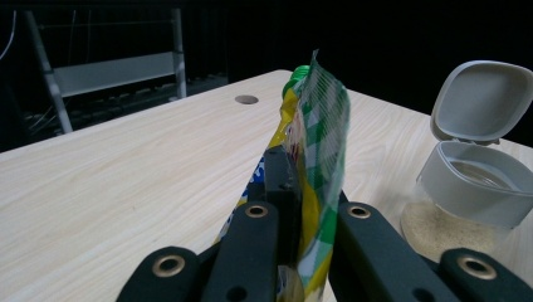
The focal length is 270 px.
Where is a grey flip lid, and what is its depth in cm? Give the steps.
Pixel: (484, 102)
Edges: (478, 140), (487, 61)
Size in pixels = √((487 − 478)² + (140 − 61)²) = 80 px
Real size ≈ 8.0 cm
Depth = focal length × real size ÷ size in pixels = 270 × 8.0 ÷ 80 = 27.0 cm
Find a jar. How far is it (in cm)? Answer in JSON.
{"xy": [472, 189], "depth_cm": 21.8}
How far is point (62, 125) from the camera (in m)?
1.455
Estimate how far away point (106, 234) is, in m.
0.264
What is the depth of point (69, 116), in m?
1.825
